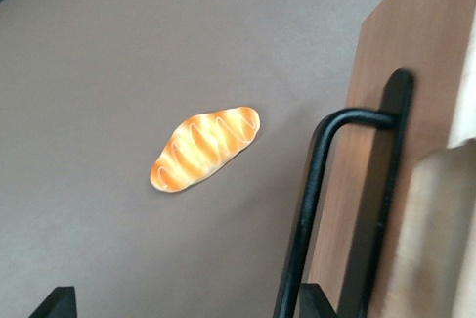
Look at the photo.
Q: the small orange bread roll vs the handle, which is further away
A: The small orange bread roll is more distant.
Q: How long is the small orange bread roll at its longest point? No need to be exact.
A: around 0.13 m
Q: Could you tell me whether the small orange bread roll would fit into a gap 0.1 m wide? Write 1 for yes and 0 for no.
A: 1
